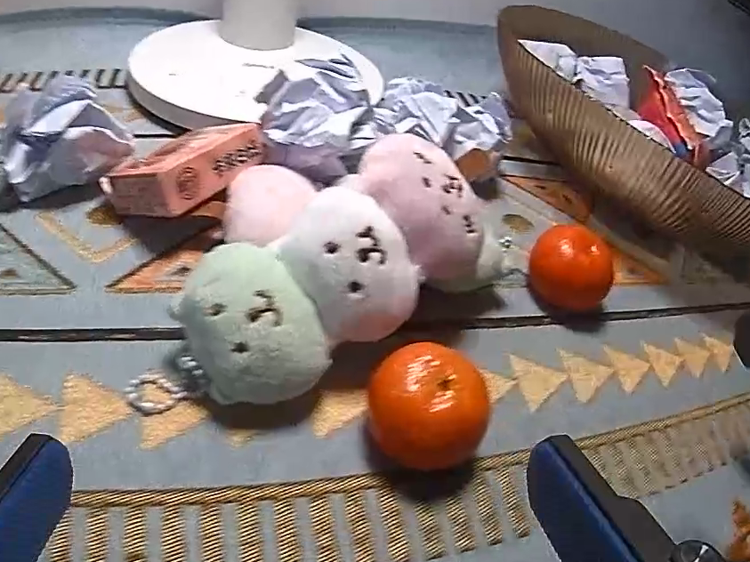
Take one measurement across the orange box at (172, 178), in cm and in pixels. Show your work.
Real span: about 6.9 cm
Opposite edges: (114, 206), (262, 136)
Span in the image = sqrt((262 - 114)^2 + (206 - 136)^2) = 164 px
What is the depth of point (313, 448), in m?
0.163
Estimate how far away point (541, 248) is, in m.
0.219
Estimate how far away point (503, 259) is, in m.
0.210
